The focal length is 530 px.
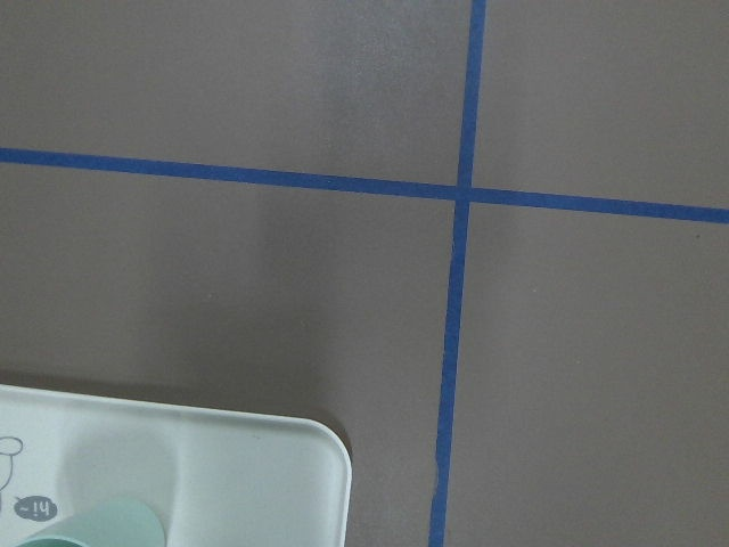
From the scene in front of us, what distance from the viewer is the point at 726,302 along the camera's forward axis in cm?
35.5

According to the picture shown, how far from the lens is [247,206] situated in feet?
1.173

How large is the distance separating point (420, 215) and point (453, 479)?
177 millimetres

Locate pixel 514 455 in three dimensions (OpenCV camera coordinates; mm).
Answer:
(99, 122, 350)

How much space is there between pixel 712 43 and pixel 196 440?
1.460ft

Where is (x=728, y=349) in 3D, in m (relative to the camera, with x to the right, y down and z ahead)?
(0.245, 0.052, 0.353)

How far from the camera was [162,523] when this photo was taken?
0.343 metres

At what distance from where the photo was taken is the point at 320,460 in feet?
1.128

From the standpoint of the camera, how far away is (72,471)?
0.344m

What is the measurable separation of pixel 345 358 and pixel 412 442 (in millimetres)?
71

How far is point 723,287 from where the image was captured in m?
0.355

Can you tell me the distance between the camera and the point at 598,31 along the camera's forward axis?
0.365 m

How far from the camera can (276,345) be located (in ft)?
1.158

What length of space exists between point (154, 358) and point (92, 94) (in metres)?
0.187

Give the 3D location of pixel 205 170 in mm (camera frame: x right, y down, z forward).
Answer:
(-109, -69, 358)

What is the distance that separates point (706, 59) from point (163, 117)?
1.242 feet

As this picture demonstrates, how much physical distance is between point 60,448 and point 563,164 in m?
0.386

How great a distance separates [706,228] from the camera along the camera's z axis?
35.7cm
